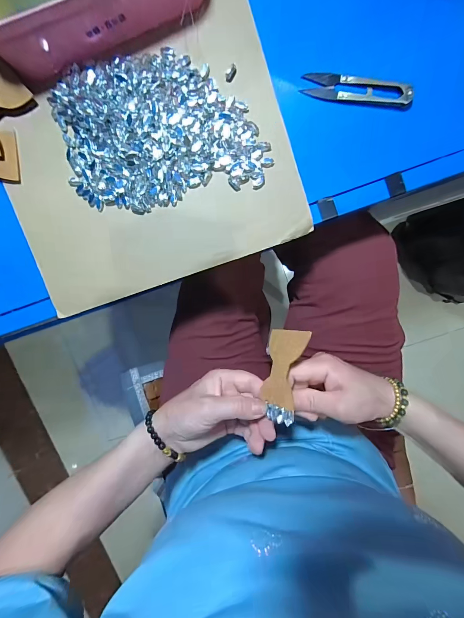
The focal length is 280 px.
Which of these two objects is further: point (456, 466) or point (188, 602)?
point (456, 466)

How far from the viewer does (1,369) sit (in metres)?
0.989

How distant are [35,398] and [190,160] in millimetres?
1770

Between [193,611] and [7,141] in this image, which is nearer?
[193,611]

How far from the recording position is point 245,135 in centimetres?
26.9

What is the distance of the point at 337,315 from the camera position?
377mm

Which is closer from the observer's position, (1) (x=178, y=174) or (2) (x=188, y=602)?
(2) (x=188, y=602)

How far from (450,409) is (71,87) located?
195.4 centimetres

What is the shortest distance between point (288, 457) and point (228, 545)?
0.122m

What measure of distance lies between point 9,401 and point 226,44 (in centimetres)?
127.5

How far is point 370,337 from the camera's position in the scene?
36.5 centimetres

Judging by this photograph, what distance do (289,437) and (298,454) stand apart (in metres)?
0.025

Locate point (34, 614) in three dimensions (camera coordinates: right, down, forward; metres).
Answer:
(-0.143, 0.222, 0.201)

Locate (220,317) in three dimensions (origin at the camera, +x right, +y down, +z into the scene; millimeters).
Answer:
(-16, 12, 401)

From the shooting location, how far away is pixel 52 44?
244 mm

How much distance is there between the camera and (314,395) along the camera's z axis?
0.268m

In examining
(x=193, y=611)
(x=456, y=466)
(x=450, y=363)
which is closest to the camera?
(x=193, y=611)

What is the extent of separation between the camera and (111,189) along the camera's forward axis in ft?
0.921

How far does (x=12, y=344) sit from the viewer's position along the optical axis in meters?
1.386

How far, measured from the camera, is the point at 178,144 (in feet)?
0.861

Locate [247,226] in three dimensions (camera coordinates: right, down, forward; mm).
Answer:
(15, -85, 284)

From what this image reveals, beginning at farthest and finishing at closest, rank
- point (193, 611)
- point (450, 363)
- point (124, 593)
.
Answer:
point (450, 363), point (124, 593), point (193, 611)

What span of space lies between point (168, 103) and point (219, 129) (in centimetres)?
5.1
